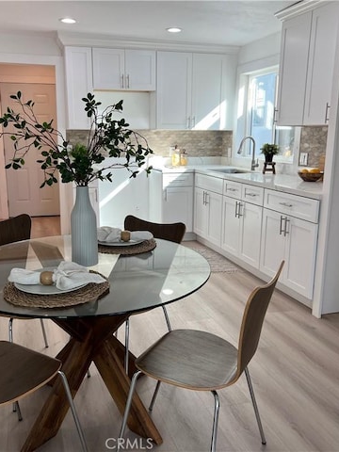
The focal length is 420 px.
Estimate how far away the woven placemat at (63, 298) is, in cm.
149.3
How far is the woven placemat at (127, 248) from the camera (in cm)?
209.5
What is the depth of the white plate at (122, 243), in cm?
212.5
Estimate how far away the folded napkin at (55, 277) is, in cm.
158.6
